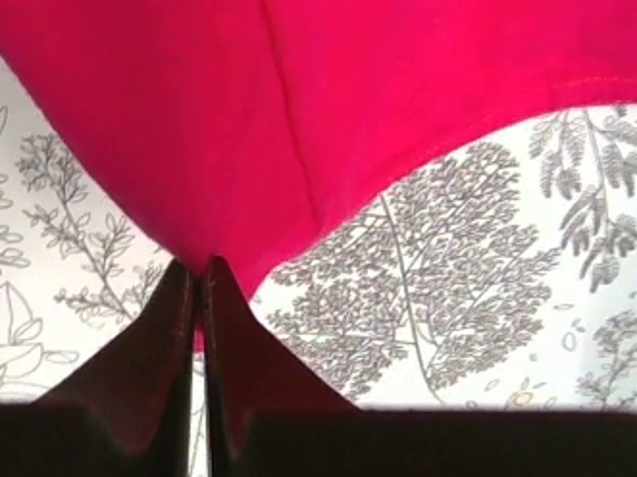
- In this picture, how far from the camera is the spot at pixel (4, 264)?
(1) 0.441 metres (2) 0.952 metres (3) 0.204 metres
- (3)
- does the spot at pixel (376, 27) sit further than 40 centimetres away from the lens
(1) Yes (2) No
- (2)
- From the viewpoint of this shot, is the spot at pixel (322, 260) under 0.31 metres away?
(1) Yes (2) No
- (1)
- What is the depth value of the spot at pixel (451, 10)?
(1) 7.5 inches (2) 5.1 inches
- (1)
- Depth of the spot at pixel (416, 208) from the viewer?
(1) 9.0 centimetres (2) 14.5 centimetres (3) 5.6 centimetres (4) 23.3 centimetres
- (4)
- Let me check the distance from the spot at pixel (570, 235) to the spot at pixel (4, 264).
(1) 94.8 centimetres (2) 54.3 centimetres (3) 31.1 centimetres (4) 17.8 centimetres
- (4)
